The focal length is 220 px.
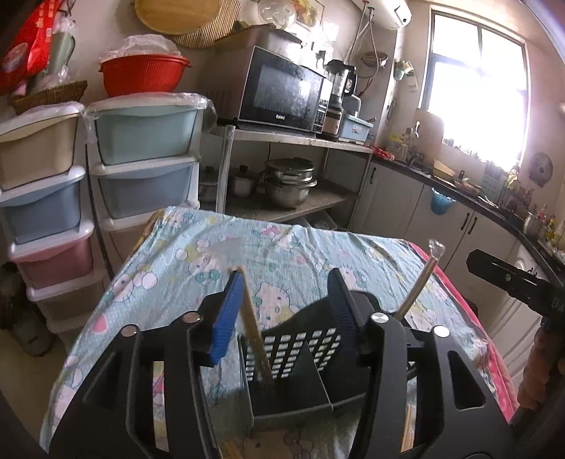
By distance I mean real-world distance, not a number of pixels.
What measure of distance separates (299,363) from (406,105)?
2.115m

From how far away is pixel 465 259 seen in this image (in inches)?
41.93

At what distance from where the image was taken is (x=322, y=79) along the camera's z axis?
2.504ft

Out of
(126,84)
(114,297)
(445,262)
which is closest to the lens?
(114,297)

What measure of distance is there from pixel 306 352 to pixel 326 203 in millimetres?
1085

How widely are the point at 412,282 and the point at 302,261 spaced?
28.0 cm

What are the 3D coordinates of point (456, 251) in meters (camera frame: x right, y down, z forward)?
(1.171, 0.175, 1.104)

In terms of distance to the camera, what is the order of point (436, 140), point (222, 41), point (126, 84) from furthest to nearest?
point (436, 140) → point (222, 41) → point (126, 84)

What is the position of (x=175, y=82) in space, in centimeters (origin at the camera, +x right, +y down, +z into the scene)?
(-30.2, -40.7, 46.8)

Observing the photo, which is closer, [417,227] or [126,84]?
[126,84]

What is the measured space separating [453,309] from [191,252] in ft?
1.991

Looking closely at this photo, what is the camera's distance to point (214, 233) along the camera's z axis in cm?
48.0

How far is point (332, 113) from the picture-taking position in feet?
3.032

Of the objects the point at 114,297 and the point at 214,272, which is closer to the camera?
the point at 114,297

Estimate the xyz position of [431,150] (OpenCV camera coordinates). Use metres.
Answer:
(1.263, -0.633, 1.439)

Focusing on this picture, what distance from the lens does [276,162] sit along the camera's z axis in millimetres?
1003

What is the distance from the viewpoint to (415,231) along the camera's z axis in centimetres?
129.9

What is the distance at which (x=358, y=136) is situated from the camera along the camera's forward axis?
1.266m

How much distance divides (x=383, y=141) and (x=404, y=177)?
23.54 inches

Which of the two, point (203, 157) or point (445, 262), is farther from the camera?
point (445, 262)

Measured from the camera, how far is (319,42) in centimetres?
103.2

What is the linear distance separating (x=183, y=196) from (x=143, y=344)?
0.640 m

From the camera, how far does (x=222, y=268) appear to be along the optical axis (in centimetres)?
38.5
